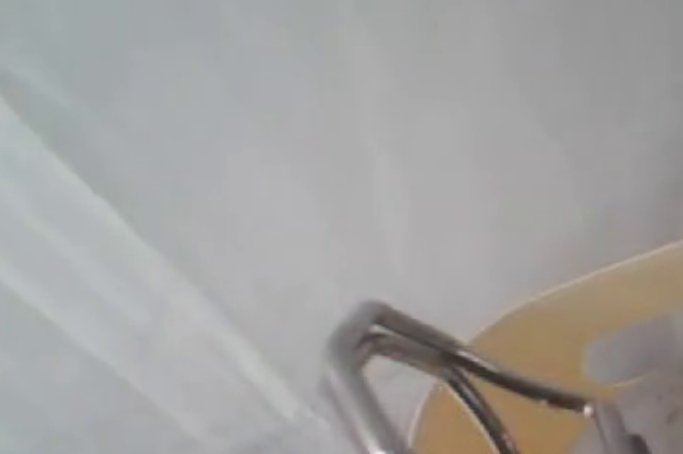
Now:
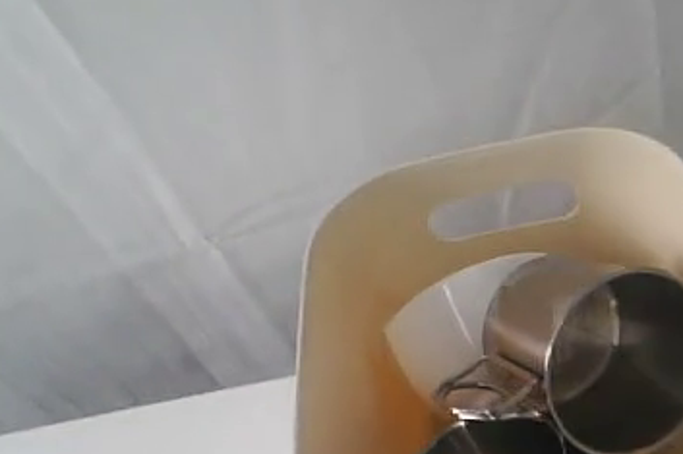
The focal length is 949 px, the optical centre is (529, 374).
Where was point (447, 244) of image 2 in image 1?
[614, 390]
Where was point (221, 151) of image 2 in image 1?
[311, 302]
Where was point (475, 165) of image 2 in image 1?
[642, 279]
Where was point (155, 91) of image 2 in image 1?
[219, 242]
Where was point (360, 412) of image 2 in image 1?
out of view
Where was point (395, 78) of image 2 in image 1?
[517, 175]
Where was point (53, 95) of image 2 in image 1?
[98, 266]
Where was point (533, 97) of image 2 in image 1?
out of view
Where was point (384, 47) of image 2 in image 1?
[497, 138]
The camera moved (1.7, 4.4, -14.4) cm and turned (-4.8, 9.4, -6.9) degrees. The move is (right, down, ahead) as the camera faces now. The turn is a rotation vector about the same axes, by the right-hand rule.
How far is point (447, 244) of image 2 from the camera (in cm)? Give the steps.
Match in image 1: (614, 390)
Lens distortion: small
With the camera's turn undone = (614, 390) rotated by (4.8, -9.4, 6.9) degrees = (461, 311)
Parallax in y = 311 - 244 = 67 px
Pixels from centre = 311 - 374 = -63 px
Depth = (focal length · move down - pixels from centre · move ahead) / parallax = (949 · 4.4 - (-63) · (-14.4)) / 67 = (4175.6 - 907.2) / 67 = 3268.4 / 67 = 48.8 cm
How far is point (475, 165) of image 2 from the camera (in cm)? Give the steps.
Match in image 1: (642, 279)
Lens distortion: small
With the camera's turn undone = (642, 279) rotated by (4.8, -9.4, 6.9) degrees = (502, 204)
Parallax in y = 204 - 165 = 39 px
Pixels from centre = 204 - 374 = -170 px
Depth = (focal length · move down - pixels from centre · move ahead) / parallax = (949 · 4.4 - (-170) · (-14.4)) / 39 = (4175.6 - 2448) / 39 = 1727.6 / 39 = 44.3 cm
